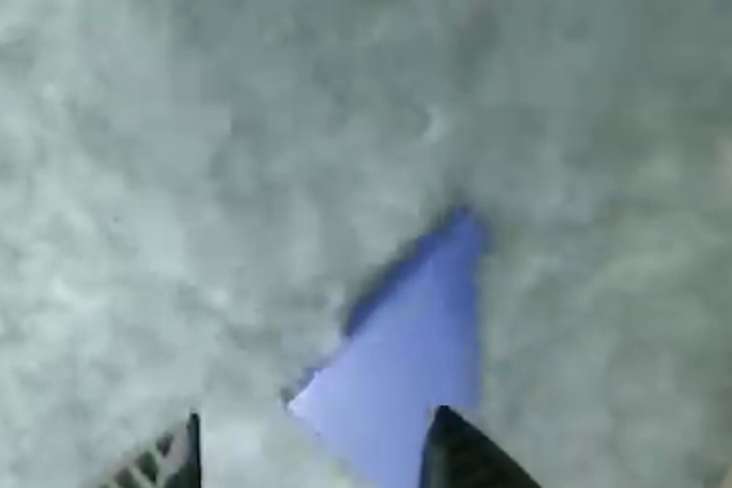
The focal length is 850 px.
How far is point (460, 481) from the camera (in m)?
0.110
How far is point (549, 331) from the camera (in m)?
0.146
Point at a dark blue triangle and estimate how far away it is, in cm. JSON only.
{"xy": [404, 355], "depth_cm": 14.4}
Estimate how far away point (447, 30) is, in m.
0.123
